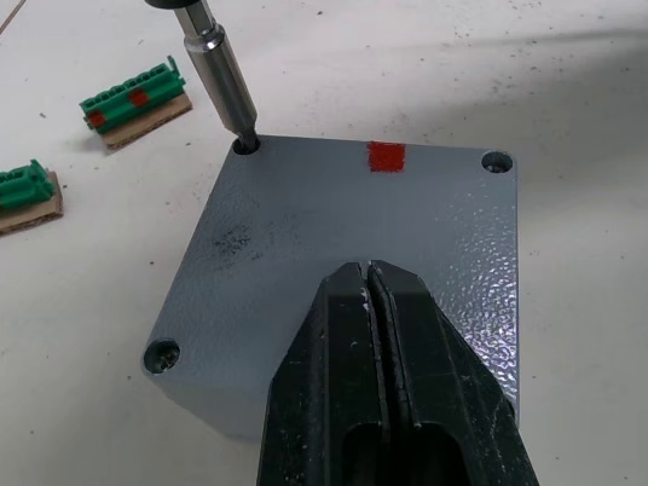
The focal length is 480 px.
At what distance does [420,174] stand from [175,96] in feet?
0.495

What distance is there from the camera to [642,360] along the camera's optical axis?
144 mm

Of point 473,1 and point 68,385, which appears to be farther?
point 473,1

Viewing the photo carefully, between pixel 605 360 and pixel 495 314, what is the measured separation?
7.3 cm

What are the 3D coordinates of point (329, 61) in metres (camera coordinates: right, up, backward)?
(0.003, 0.091, -0.236)

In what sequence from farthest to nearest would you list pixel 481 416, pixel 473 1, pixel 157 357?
pixel 473 1, pixel 157 357, pixel 481 416

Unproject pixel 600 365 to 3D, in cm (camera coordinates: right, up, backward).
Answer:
(8.4, -3.7, -14.4)

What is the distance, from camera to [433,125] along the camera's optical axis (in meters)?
0.206

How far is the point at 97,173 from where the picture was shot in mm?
208

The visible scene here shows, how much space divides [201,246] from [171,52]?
0.182 meters

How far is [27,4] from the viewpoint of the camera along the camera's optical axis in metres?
0.295

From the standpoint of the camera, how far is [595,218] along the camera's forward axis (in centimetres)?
17.3

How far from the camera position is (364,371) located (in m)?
0.066

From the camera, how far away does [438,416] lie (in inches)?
2.32

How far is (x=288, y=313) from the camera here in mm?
101

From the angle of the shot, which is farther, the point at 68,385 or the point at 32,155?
the point at 32,155

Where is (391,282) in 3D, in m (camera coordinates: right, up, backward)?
(0.013, -0.008, -0.093)

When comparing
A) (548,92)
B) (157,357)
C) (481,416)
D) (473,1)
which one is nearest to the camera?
(481,416)

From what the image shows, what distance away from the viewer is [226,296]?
0.104 m

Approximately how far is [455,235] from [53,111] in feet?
0.712

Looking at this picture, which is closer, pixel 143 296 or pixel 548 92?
pixel 143 296

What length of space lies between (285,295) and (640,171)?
16.0cm

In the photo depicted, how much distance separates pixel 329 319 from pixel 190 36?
6.8 cm
